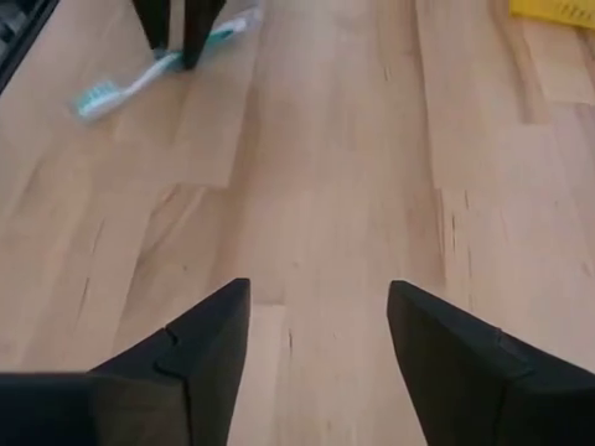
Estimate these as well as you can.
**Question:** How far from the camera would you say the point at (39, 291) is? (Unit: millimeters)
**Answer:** 232 mm

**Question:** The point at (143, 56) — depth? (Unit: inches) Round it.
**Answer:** 13 in

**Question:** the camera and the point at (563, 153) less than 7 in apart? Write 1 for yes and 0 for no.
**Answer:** 0

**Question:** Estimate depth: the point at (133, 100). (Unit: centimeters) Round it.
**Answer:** 31 cm

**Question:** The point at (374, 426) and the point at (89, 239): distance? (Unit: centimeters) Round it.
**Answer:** 20 cm

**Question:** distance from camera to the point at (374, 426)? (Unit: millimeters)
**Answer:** 201 mm

